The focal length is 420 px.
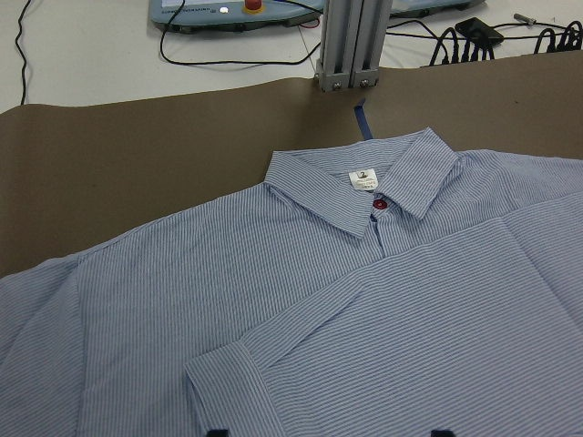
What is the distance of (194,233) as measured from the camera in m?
0.37

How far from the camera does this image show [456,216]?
0.39m

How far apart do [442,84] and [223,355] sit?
390 millimetres

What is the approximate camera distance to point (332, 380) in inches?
11.96

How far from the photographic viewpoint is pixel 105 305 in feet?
1.09

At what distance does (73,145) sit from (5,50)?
411mm

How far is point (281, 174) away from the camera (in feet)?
1.33

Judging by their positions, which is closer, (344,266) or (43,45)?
(344,266)

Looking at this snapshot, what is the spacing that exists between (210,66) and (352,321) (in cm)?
50.6

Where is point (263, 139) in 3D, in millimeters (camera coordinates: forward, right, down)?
(438, -30, -81)

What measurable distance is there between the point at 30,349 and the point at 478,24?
79.3cm

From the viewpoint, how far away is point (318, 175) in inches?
16.10

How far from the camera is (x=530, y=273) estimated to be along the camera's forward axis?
35.5cm

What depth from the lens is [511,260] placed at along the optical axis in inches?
14.26

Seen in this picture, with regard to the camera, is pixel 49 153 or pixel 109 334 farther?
pixel 49 153

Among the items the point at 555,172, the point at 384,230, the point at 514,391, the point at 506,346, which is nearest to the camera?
the point at 514,391

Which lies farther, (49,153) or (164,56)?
(164,56)

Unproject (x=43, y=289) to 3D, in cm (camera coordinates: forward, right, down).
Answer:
(33.9, -20.1, 5.9)

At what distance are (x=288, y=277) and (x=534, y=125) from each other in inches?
12.86

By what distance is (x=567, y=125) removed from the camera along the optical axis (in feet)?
1.51

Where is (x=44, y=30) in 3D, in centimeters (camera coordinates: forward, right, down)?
(72.1, -42.7, -32.1)

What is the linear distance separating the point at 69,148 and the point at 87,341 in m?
0.21

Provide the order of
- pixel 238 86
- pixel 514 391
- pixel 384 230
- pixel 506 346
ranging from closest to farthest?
pixel 514 391
pixel 506 346
pixel 384 230
pixel 238 86
